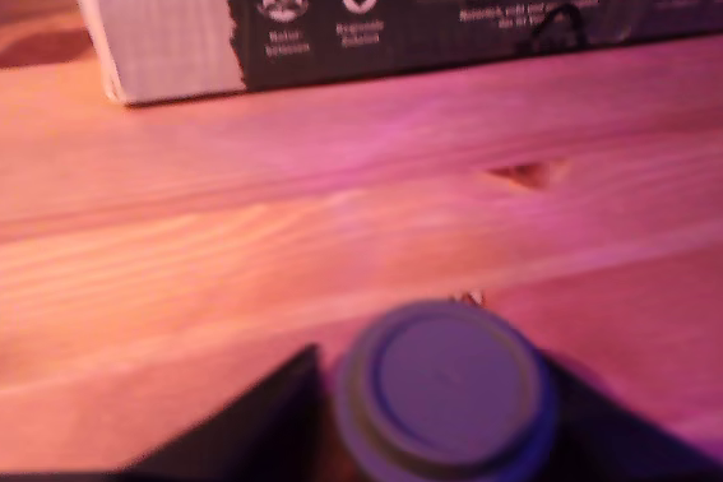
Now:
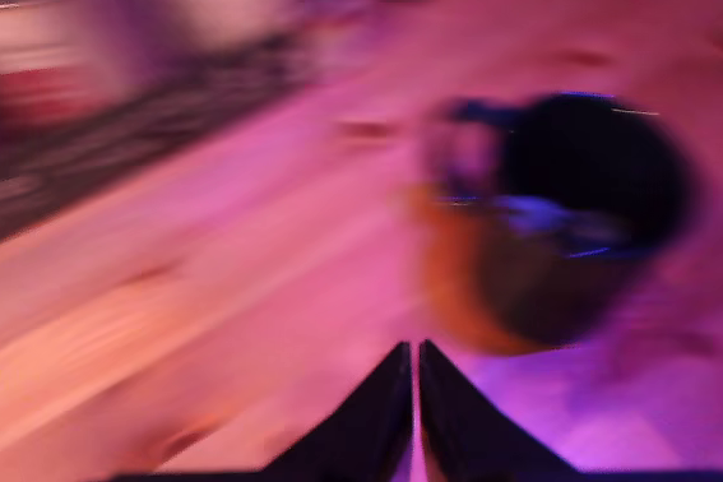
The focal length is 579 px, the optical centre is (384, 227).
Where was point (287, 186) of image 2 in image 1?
[712, 119]
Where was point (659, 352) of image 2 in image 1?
out of view
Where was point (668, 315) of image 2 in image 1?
out of view
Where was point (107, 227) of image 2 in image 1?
[443, 105]
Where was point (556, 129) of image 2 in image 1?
out of view
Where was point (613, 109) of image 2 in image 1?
out of view
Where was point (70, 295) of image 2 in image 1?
[384, 166]
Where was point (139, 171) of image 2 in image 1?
[494, 55]
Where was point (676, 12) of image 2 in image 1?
out of view
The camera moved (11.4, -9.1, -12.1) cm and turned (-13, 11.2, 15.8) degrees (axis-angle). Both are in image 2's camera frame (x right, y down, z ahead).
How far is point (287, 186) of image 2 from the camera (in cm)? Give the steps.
Match in image 1: (712, 119)
Lens distortion: small
With the camera's turn undone = (712, 119) rotated by (13, -11.2, -15.8) degrees = (539, -82)
Disparity in y = -82 − 186 = -268 px
Pixels from centre = -82 − 227 = -309 px
Depth = (focal length × move down − pixels from centre × move ahead) ÷ disparity = (579 × (-9.1) − (-309) × (-12.1)) ÷ (-268) = (-5268.9 − 3738.9) ÷ (-268) = -9007.8 ÷ (-268) = 33.6 cm
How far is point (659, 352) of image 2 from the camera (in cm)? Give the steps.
Match in image 1: out of view, so can't triangulate
Depth by eye ≈ 29.2 cm
